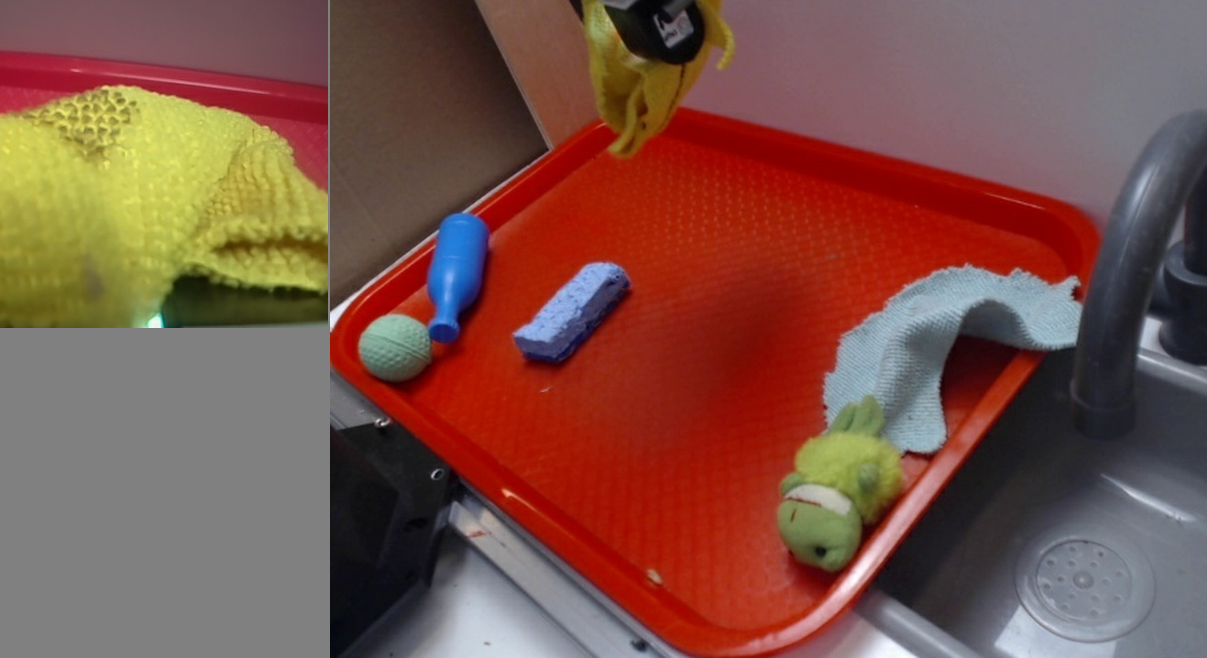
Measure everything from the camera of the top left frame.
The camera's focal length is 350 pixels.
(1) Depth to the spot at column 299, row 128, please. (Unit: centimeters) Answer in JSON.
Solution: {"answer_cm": 25.6}
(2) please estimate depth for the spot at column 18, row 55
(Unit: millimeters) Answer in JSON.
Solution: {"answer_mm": 253}
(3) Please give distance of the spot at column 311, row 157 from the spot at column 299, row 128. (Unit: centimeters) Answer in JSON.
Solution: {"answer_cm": 2.2}
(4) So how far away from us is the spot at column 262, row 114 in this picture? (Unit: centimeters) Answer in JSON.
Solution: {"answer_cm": 25.7}
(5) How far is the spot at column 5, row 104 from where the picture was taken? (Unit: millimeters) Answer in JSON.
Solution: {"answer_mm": 253}
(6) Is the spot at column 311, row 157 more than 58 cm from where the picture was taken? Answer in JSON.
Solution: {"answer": false}
